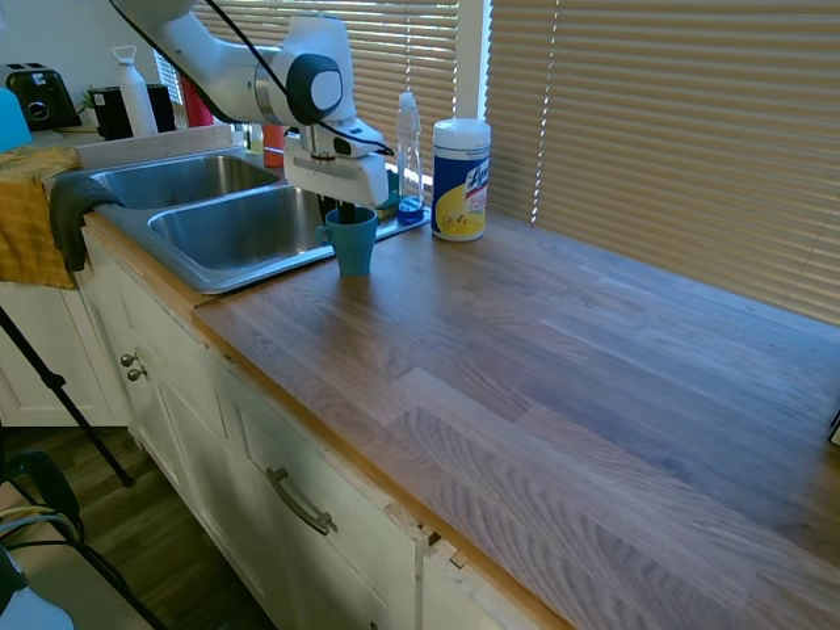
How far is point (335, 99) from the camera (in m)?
0.68
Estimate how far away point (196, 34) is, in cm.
60.2
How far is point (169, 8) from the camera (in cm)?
46.4
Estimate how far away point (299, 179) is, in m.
0.84
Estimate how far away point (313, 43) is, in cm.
65.0
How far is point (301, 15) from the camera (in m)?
0.66
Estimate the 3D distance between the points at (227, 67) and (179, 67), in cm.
5.6
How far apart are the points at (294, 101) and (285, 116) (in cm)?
2.6
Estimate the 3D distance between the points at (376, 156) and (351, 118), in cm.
6.4
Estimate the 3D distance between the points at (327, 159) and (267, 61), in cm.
17.1
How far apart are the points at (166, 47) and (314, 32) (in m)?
0.18
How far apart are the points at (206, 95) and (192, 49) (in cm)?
6.6
